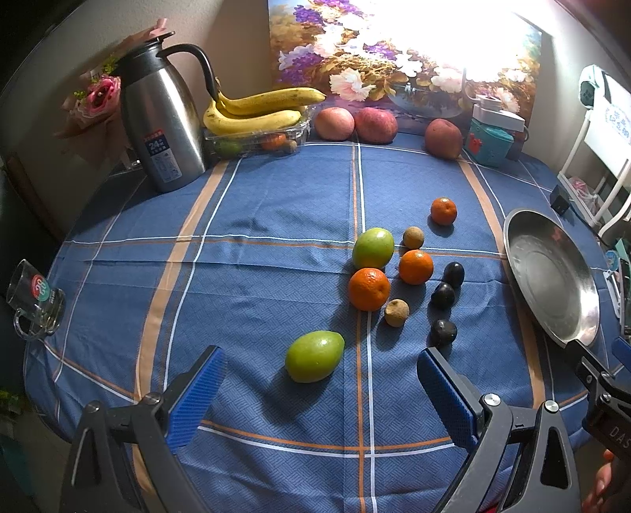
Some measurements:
For reaching the teal box at (489, 143), does the green apple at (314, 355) go up or down in the picture? -> up
Is the teal box at (489, 143) farther from the camera than the green apple? Answer farther if so, closer if not. -> farther
Which direction, right or left, gets the green apple over to the steel kettle? -> left
Is the teal box at (489, 143) found to the left or right of the green apple in this wrist-cam image? -> right
Is the green apple too wide for fingers limited to a 10cm opening? (Y/N) -> N
Answer down or up: on screen, which way is the steel kettle from the green apple? -> up
